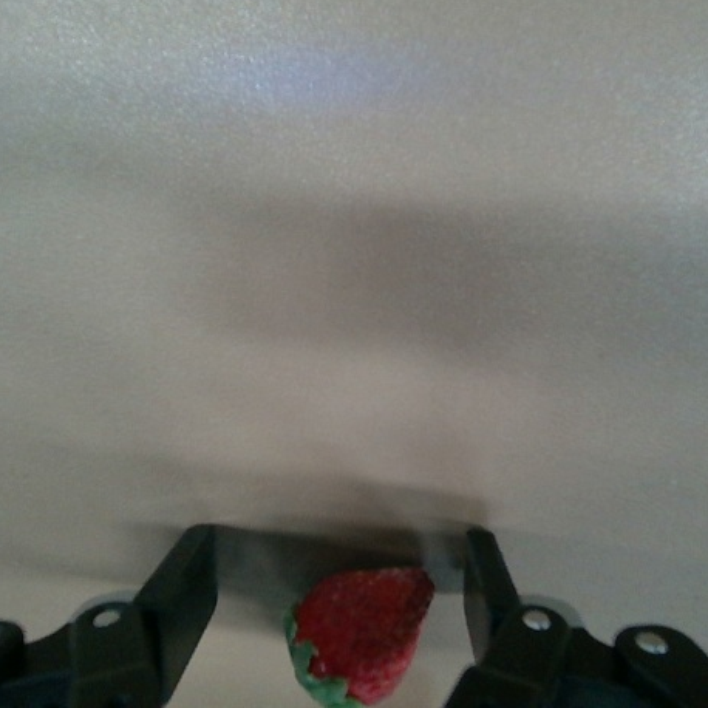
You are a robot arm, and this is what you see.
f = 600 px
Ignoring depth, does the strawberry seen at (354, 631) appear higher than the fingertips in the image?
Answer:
no
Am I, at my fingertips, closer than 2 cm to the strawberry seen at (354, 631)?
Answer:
no
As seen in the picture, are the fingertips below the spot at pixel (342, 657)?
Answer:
no
